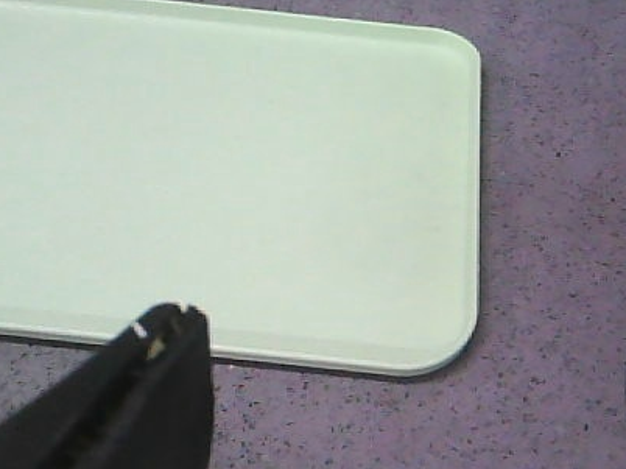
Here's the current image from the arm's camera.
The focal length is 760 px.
**Question:** I need to line up with the tray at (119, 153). How far sideways in millimeters? Tell me briefly.
**Answer:** Should be 160 millimetres to the left.

**Question:** How far back from the lens is the tray in millimeters? Tell me briefly.
**Answer:** Depth: 425 millimetres.

